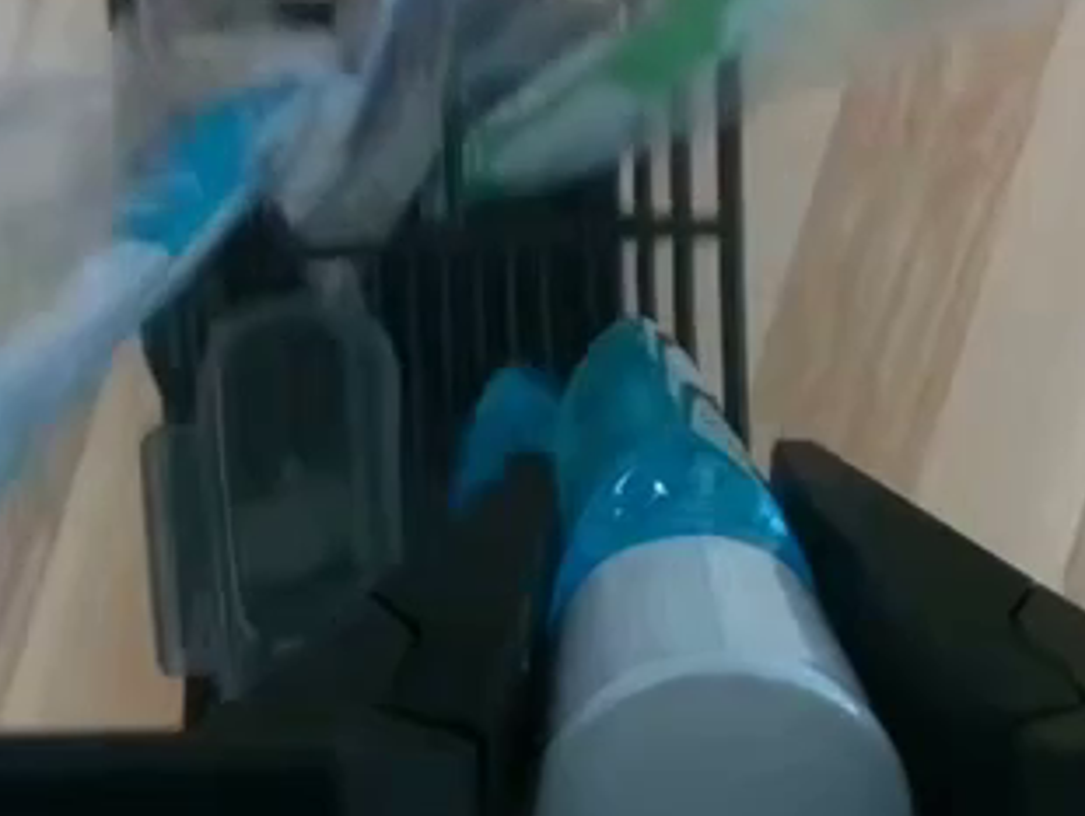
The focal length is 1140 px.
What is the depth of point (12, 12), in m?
0.217
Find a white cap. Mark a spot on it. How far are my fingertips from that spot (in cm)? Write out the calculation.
Where the fingertips would meet: at (672, 478), depth ~ 11.0 cm
White cap: at (726, 793), depth ~ 6.3 cm
Ahead = object depth - fingertip depth = 6.3 - 11.0 = -4.7 cm
Right of the fingertips ~ -0.1 cm
Down from the fingertips ~ 0.9 cm
Straight-line distance = sqrt(ahead**2 + right**2 + down**2) = sqrt((-4.7)**2 + (-0.1)**2 + 0.9**2) = 4.8 cm
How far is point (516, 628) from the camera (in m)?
0.070
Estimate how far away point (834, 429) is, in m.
0.256
